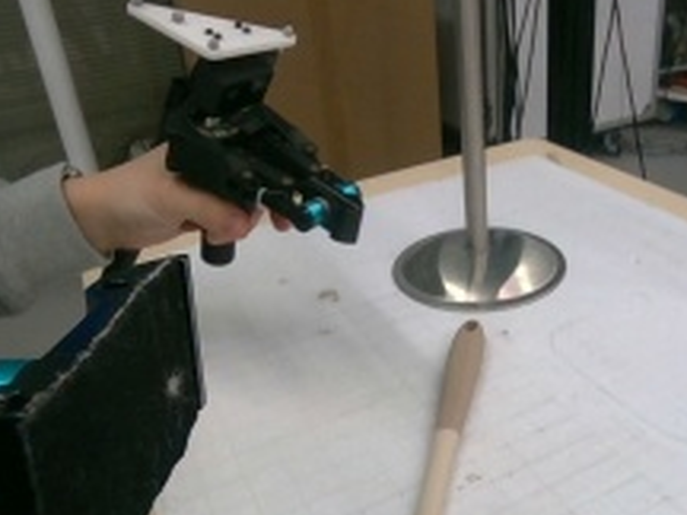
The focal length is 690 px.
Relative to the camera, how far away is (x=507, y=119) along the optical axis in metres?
1.601

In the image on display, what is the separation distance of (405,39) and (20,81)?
143.2 centimetres

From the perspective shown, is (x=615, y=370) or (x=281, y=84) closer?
(x=615, y=370)

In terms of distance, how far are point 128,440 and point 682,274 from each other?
0.555 meters

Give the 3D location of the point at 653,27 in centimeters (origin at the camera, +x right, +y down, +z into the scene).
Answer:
(113.3, -84.3, 243.4)

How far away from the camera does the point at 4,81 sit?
2584 millimetres

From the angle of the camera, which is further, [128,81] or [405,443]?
[128,81]

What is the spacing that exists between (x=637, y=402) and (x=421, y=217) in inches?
13.36

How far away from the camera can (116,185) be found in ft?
1.507

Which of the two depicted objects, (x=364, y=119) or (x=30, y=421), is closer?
(x=30, y=421)

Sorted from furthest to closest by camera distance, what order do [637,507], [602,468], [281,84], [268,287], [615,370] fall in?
[281,84]
[268,287]
[615,370]
[602,468]
[637,507]

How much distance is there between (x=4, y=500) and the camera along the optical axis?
0.213 ft

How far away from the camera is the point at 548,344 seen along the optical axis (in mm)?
482

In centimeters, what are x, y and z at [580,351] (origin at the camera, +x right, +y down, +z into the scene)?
(16.6, 6.5, 46.9)

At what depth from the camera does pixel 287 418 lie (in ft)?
1.460

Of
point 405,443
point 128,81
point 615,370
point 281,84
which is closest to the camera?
point 405,443

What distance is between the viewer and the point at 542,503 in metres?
0.353

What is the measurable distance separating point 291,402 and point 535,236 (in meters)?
0.282

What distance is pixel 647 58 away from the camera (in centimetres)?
247.4

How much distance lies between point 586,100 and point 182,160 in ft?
4.614

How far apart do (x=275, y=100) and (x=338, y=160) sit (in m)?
0.278

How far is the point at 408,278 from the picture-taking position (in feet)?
1.899

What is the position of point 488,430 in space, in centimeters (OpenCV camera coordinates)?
(8.8, 10.4, 40.9)
